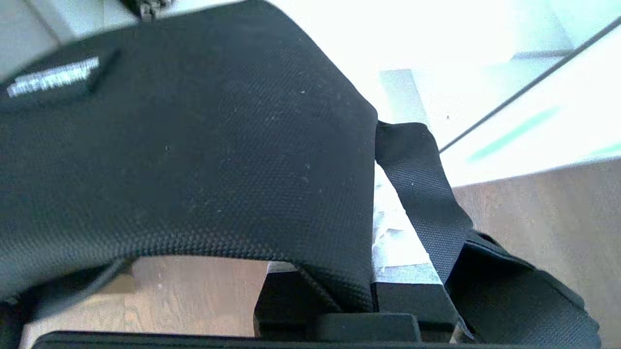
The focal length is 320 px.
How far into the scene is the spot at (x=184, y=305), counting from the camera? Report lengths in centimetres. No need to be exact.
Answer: About 79 cm
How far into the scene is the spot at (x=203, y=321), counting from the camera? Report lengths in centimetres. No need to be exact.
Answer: About 78 cm
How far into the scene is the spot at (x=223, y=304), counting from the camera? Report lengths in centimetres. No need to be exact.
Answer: About 81 cm
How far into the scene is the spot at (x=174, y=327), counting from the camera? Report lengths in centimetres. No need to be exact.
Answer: About 77 cm
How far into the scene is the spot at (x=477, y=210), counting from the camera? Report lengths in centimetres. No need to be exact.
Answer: About 106 cm
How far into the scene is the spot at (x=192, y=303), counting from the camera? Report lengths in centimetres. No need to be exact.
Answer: About 79 cm
